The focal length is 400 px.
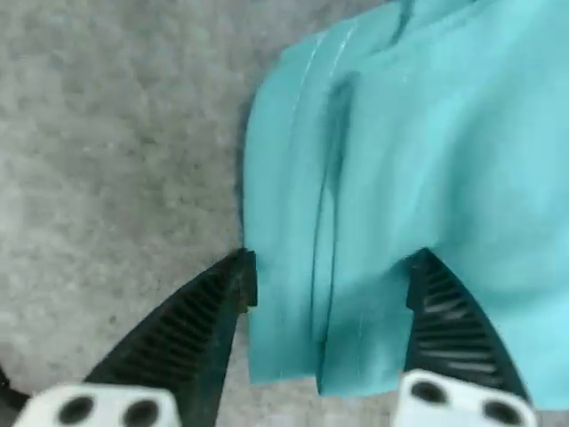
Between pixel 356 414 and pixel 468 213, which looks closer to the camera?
pixel 468 213

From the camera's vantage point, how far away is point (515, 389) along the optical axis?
7.3 centimetres

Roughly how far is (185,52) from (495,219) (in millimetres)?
92

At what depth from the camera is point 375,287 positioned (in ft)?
0.41

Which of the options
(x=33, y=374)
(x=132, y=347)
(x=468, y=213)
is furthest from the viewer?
(x=33, y=374)

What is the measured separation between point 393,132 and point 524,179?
3.7cm

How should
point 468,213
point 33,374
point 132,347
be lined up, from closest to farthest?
point 132,347
point 468,213
point 33,374

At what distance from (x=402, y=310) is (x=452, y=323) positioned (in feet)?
0.13

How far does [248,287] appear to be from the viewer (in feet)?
0.40

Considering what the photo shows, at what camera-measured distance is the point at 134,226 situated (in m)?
0.12

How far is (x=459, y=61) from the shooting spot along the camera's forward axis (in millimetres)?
94

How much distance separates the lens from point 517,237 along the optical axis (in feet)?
0.37

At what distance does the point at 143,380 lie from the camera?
0.267ft

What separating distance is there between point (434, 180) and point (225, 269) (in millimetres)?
63

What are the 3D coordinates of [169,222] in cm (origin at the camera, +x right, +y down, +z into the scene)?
(-3.2, 0.4, 11.8)

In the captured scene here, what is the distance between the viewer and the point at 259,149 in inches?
4.12

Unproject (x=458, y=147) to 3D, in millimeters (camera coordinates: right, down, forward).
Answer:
(46, -16, 104)

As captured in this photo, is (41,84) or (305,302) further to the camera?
(305,302)

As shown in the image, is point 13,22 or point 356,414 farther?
point 356,414

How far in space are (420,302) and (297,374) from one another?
0.217 feet

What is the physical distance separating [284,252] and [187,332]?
0.04m

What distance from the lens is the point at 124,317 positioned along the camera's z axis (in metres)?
0.14

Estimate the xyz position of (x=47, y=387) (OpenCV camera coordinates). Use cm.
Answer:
(-8.9, 6.9, 15.5)
